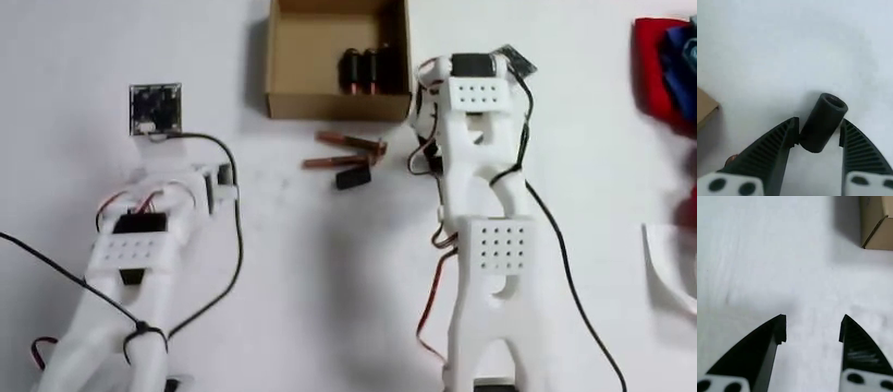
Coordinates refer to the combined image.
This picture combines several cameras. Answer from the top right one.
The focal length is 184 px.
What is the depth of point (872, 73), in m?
0.109
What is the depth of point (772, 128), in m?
0.127
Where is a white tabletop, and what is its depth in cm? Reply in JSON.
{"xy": [871, 48], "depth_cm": 10.3}
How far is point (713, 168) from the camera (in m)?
0.145
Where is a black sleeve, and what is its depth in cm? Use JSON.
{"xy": [822, 123], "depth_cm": 11.3}
